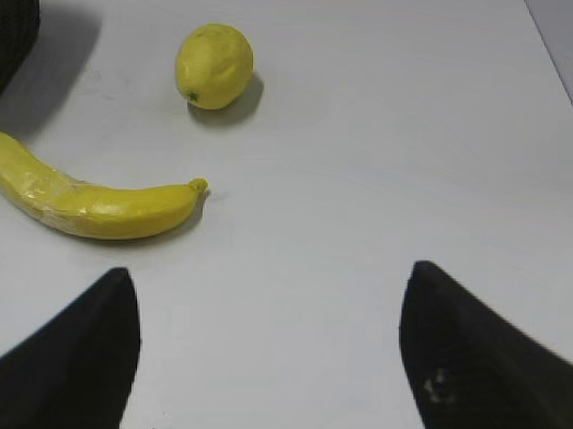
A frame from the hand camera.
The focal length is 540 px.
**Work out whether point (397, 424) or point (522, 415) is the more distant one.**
point (397, 424)

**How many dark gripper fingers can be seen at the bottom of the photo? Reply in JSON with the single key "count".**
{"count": 2}

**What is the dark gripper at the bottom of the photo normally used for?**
Grasping and holding objects

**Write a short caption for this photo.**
A banana and a lemon-like yellow fruit lie on a plain white surface.

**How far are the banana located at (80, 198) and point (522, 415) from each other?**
35 cm

